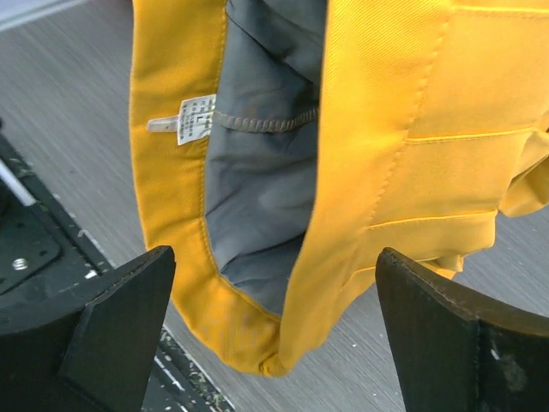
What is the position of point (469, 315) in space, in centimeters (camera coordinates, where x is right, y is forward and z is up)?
(4.3, 7.9, -2.4)

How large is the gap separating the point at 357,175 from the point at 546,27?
83 mm

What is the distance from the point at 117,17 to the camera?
547 mm

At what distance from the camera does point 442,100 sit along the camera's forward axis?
0.435ft

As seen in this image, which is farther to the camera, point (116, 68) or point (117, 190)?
point (116, 68)

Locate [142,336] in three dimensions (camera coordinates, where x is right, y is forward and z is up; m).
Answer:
(-0.042, 0.118, -0.041)

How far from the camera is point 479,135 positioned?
0.149 metres

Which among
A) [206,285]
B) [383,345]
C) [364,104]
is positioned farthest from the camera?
[383,345]

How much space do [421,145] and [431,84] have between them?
2.5 cm

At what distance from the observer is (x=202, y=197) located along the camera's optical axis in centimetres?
21.3

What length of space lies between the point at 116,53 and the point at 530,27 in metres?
0.517

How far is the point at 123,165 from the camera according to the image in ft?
1.432

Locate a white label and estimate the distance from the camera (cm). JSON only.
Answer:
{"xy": [186, 120], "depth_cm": 18.1}

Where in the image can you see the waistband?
[263, 335]

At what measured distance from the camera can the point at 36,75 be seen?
47.3cm

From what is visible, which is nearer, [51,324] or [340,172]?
[51,324]

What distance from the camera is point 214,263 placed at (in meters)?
0.234

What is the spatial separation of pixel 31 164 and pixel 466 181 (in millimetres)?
440

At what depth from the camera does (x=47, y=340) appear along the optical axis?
0.070 meters
